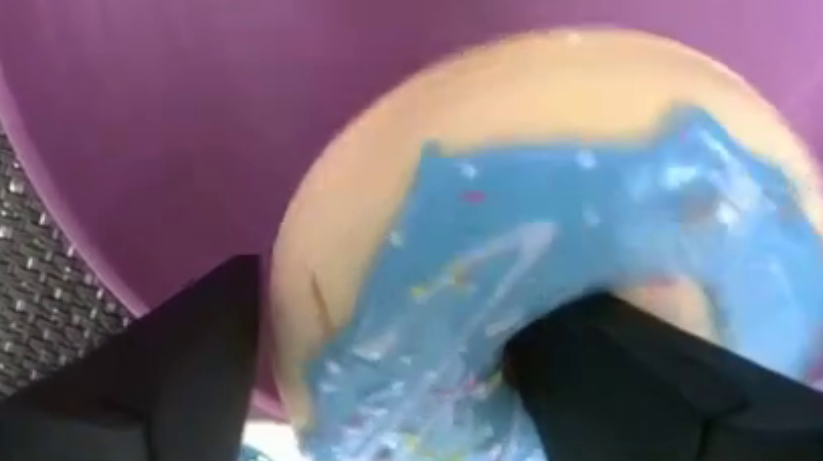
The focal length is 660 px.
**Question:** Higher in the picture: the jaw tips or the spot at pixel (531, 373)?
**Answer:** The jaw tips

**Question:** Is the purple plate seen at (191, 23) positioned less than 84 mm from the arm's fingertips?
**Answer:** Yep

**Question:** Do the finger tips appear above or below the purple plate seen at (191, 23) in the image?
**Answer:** Below

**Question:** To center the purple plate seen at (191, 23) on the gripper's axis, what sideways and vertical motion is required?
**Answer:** 32 mm left, then 42 mm up

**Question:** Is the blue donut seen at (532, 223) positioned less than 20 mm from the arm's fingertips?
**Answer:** Nope

